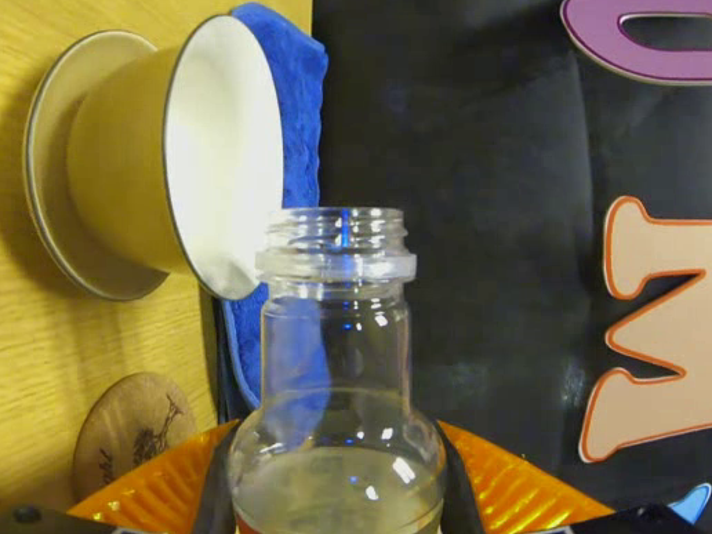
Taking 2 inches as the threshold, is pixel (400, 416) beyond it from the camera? yes
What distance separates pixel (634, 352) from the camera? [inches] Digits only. 17.3
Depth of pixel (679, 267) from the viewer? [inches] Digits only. 16.4
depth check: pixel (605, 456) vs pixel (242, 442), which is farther pixel (605, 456)
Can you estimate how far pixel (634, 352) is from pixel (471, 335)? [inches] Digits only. 8.1
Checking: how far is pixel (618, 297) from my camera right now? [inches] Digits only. 17.3
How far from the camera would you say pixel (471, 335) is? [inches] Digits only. 19.2
